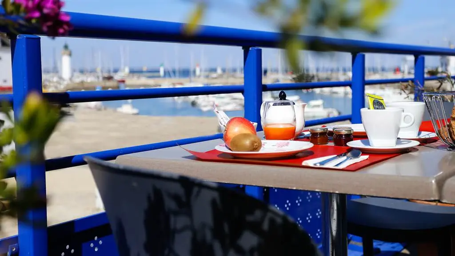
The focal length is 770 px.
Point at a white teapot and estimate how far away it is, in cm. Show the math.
Location: (280, 114)
Endpoints: (261, 108), (304, 117)
Span in pixels = √((304 - 261)² + (117 - 108)²) = 44 px
Physical span ≈ 11.2 cm
Depth = focal length · physical span / span in pixels = 770 · 11.2 / 44 = 196.0 cm
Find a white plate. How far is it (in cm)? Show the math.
Location: (270, 150)
Endpoints: (216, 150), (312, 146)
Span in pixels = √((312 - 216)² + (150 - 146)²) = 96 px
Physical span ≈ 20.2 cm
Depth = focal length · physical span / span in pixels = 770 · 20.2 / 96 = 162.0 cm
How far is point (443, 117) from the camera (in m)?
1.678
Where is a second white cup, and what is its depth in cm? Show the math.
Location: (385, 125)
Endpoints: (365, 129), (414, 118)
Span in pixels = √((414 - 365)² + (129 - 118)²) = 50 px
Physical span ≈ 10.7 cm
Depth = focal length · physical span / span in pixels = 770 · 10.7 / 50 = 164.8 cm
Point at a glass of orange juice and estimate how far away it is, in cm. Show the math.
Location: (279, 120)
Endpoints: (279, 100), (280, 139)
Span in pixels = √((280 - 279)² + (139 - 100)²) = 39 px
Physical span ≈ 9.4 cm
Depth = focal length · physical span / span in pixels = 770 · 9.4 / 39 = 185.6 cm
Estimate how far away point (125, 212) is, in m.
1.233
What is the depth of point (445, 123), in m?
1.674
